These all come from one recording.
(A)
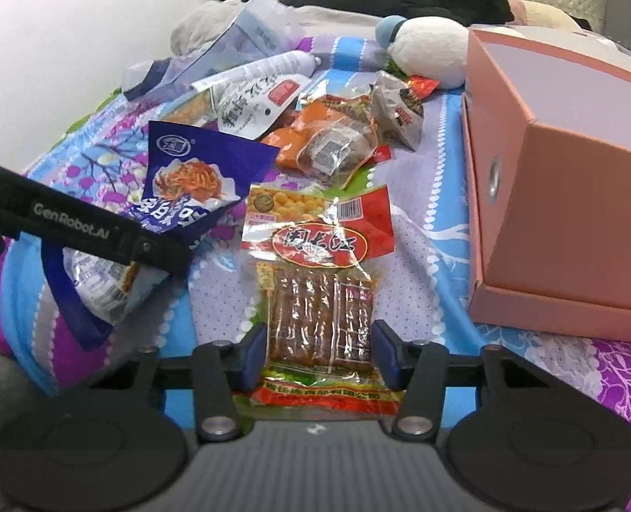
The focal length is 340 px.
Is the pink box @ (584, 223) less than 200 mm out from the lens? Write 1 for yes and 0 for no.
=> 1
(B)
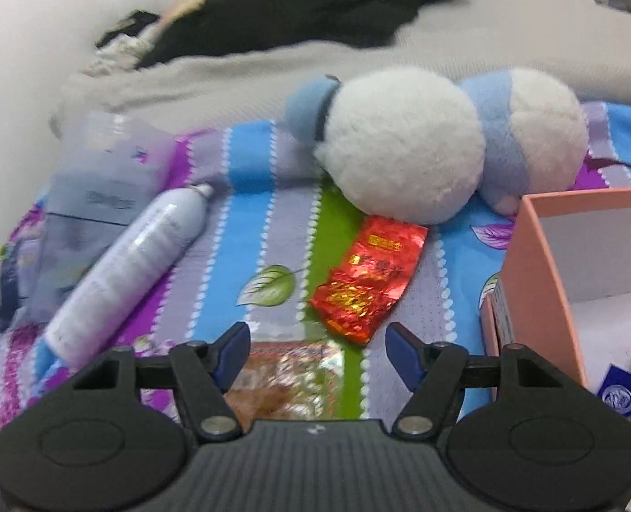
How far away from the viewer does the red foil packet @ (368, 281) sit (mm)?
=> roughly 244 mm
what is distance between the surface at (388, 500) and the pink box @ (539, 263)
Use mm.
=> roughly 118 mm
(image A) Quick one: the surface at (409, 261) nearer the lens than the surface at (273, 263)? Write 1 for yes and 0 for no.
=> 0
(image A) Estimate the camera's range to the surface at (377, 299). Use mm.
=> roughly 198 mm
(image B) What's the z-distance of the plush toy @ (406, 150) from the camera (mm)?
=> roughly 229 mm
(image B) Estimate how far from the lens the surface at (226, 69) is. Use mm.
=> roughly 426 mm
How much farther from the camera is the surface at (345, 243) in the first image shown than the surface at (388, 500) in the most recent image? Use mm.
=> 138 mm
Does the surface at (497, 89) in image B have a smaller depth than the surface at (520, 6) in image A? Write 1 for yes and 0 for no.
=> 1
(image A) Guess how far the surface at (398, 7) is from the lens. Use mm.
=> roughly 614 mm
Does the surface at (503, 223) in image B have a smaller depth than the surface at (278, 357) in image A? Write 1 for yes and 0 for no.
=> 0
